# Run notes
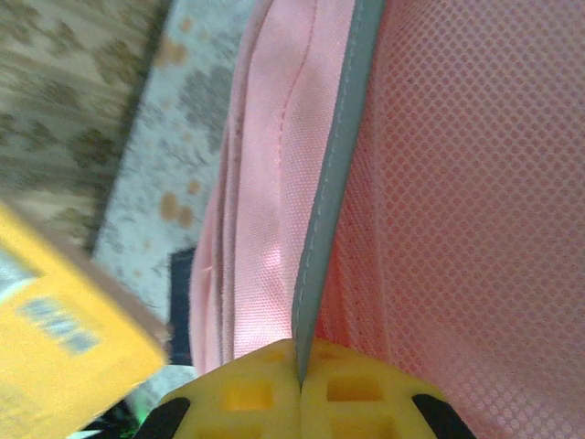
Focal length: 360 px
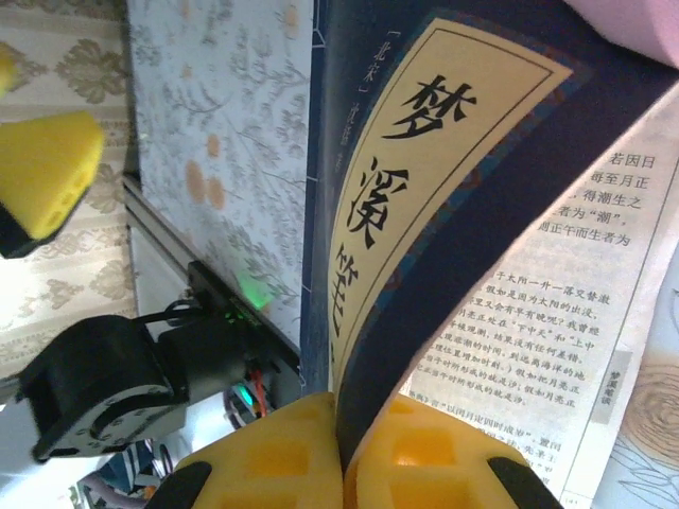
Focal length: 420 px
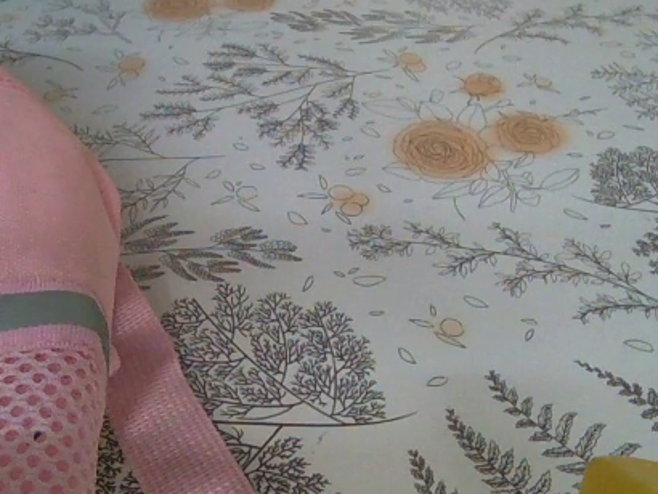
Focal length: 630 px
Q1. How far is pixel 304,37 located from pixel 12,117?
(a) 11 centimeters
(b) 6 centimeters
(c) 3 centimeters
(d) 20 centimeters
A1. d

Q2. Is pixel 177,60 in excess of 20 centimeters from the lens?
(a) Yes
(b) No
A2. a

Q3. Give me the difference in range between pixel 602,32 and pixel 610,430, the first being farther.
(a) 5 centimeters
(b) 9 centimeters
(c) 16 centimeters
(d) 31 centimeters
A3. c

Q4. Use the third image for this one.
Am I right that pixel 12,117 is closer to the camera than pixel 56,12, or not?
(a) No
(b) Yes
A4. b

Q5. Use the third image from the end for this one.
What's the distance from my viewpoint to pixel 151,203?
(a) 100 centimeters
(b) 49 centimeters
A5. b

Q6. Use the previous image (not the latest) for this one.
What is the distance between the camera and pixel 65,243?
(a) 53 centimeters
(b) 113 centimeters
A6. a

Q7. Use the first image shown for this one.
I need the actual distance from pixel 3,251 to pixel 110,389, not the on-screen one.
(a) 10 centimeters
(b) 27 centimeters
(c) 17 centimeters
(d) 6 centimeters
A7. a

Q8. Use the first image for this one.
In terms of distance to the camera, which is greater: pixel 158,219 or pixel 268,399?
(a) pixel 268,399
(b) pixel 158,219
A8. b

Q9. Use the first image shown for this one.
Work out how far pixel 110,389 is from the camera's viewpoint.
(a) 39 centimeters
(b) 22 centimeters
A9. b

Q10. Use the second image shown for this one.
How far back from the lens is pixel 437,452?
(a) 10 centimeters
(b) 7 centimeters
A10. b

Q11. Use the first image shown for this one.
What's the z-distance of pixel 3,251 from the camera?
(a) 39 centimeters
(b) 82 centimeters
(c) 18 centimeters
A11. c

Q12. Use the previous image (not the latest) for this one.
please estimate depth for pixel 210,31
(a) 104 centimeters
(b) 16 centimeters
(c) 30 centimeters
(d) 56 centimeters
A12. c

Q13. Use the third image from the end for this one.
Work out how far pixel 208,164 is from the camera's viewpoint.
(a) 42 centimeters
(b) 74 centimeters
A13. a

